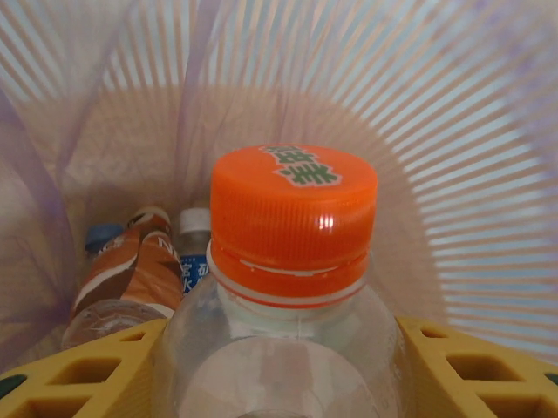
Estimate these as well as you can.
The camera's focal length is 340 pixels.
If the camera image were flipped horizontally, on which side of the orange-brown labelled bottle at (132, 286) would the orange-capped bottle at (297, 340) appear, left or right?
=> left
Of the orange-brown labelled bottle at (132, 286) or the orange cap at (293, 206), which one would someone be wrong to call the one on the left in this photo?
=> the orange cap
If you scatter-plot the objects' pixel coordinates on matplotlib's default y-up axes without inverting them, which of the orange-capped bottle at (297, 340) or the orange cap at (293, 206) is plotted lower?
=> the orange cap
